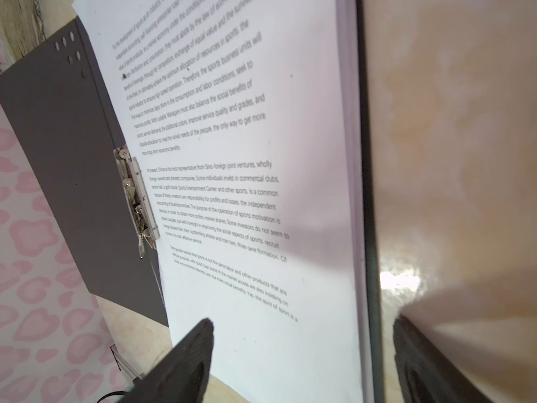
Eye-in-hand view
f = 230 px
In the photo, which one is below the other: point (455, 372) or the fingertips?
Point (455, 372)
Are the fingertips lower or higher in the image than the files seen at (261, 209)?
Lower
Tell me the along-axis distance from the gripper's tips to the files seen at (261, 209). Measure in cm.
About 4.1cm
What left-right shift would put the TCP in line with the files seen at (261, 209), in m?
Left 0.020m
